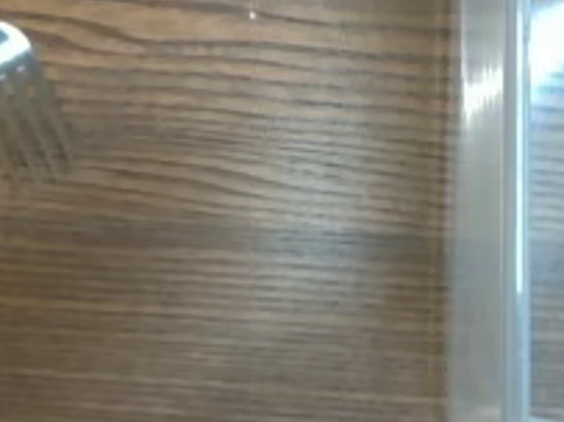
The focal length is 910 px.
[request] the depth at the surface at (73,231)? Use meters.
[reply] I'd estimate 0.288 meters.
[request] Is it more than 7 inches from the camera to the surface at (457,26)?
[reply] Yes.
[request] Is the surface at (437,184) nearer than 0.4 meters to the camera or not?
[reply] Yes.
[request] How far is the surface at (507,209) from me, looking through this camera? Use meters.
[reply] Its depth is about 0.210 meters.
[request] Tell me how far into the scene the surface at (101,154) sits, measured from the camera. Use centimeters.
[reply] Maybe 28.8 centimeters.
